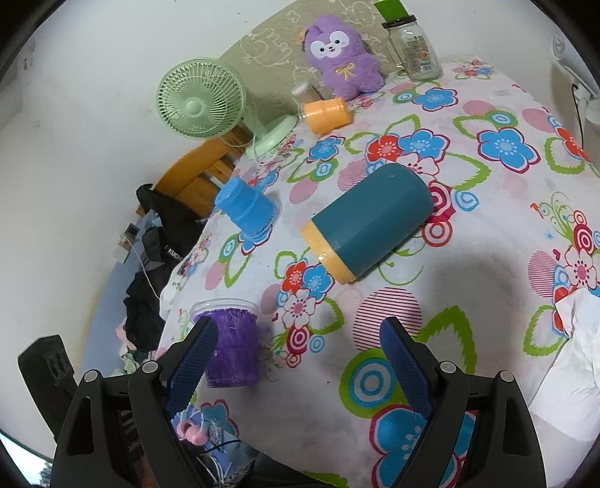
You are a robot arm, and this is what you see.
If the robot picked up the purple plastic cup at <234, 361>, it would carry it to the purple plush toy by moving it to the right in the frame.
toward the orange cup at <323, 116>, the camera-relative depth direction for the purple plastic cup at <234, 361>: farther
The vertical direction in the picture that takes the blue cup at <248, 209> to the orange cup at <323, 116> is up.
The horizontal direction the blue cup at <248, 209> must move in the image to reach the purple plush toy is right.
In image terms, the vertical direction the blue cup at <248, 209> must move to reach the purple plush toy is up.
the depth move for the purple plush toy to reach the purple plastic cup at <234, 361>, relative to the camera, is closer
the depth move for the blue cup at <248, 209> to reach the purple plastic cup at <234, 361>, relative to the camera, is closer
